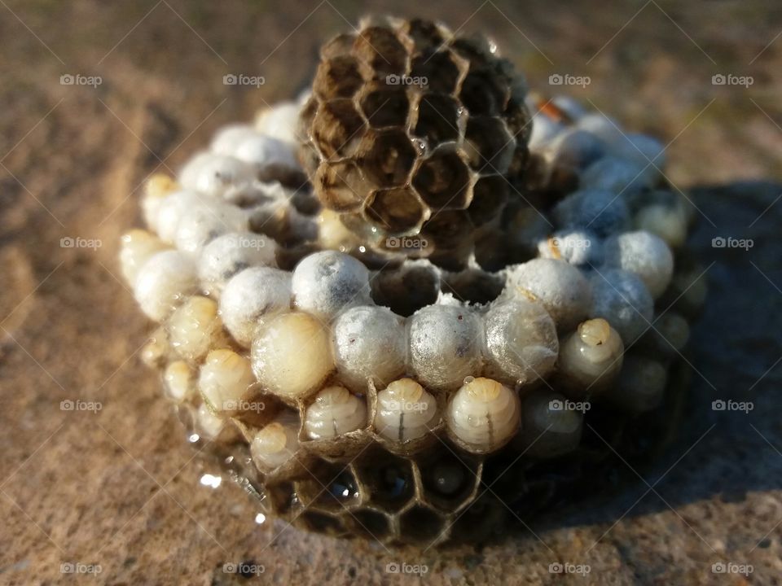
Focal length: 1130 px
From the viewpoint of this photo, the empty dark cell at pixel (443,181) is 95 millimeters away.
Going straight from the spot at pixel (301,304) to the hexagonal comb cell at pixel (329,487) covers 17 millimeters.
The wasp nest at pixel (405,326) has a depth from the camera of 89 millimeters.
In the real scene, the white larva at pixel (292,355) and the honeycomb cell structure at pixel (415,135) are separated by 22 millimeters, point to point.
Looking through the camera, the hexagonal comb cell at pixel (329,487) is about 95 millimeters away.
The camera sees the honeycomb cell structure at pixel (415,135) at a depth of 94 millimeters.
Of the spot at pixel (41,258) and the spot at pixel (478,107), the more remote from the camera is the spot at pixel (41,258).
